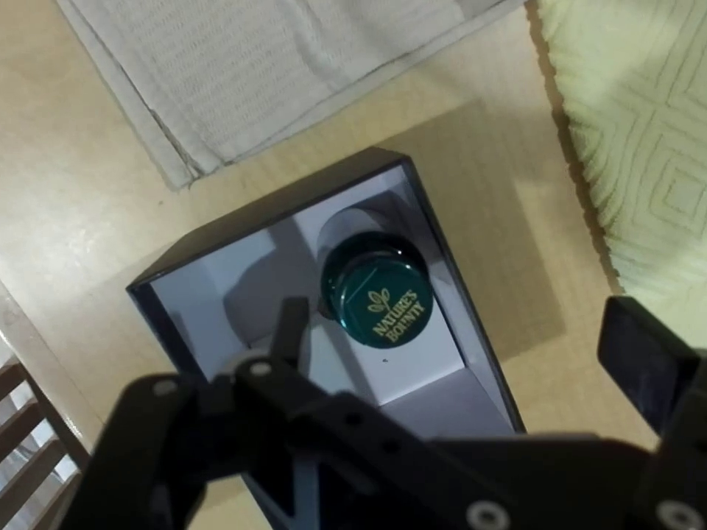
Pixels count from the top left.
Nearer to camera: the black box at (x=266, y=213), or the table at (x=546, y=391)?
The black box is closer.

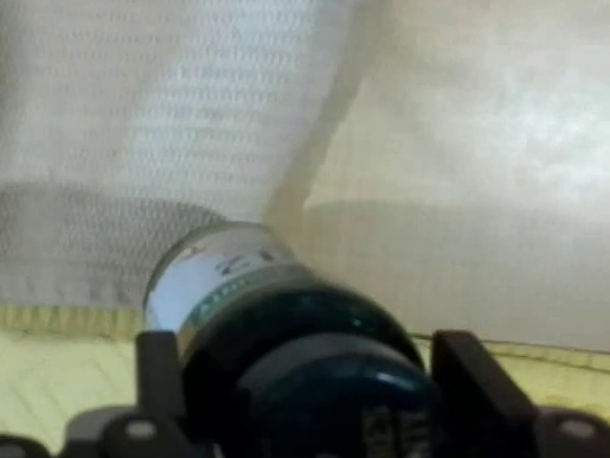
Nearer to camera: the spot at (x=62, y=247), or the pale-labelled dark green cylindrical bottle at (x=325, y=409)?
The pale-labelled dark green cylindrical bottle at (x=325, y=409) is closer.

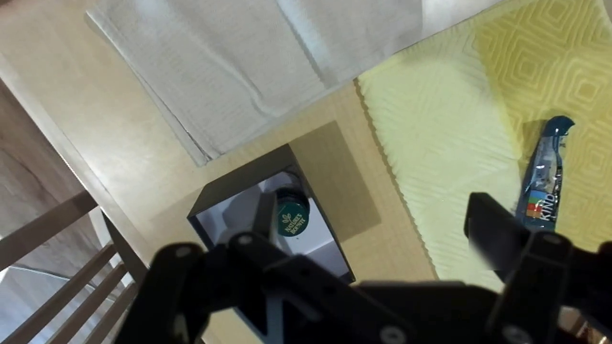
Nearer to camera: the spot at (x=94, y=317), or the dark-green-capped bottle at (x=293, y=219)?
The dark-green-capped bottle at (x=293, y=219) is closer.

